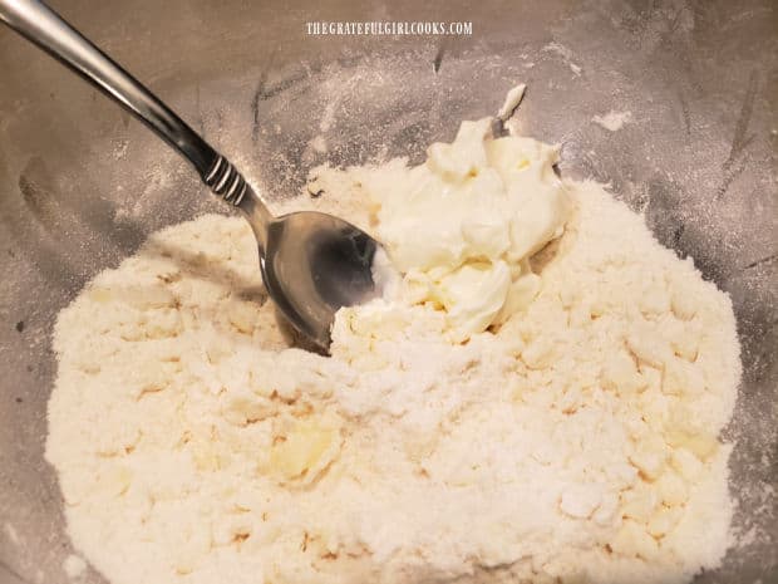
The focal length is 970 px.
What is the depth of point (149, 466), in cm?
29.6
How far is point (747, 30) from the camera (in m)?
0.335
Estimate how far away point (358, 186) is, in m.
0.358
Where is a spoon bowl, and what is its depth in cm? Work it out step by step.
Location: (318, 269)
Edges: (313, 211), (324, 348)
Span in the image = √((324 - 313)² + (348 - 211)²) = 137 px
True span ≈ 4.6 cm
Depth = focal length × true span / span in the image = 970 × 4.6 / 137 = 32.6 cm
